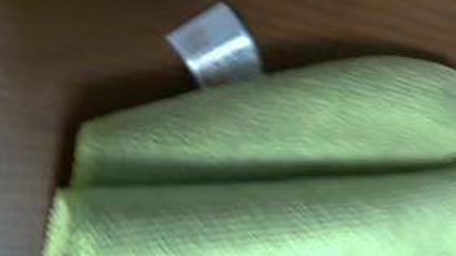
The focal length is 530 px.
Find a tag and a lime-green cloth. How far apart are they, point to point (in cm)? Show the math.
Tag: pixel (214, 44), depth ≈ 17.0 cm
Lime-green cloth: pixel (399, 194), depth ≈ 19.0 cm
Offset in the image plane ≈ 8.3 cm
Depth offset = 19.0 − 17.0 = 2.0 cm
Distance = √(offset in the image plane² + depth offset²) = √(8.3² + 2.0²) = 8.5 cm
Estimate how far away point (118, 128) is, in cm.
15.0
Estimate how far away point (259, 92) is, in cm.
16.8
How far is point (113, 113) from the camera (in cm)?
15.4
